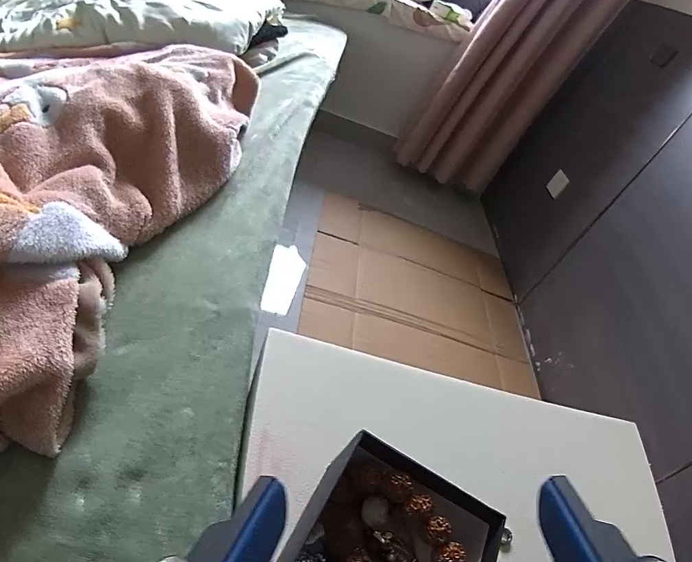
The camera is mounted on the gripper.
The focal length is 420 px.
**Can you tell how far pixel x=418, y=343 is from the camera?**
102 centimetres

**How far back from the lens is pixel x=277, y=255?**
106 centimetres

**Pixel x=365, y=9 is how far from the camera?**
132 centimetres

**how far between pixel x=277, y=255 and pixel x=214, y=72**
62 centimetres

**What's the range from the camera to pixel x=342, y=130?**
166 centimetres

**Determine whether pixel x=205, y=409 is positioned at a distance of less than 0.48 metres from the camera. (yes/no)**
yes

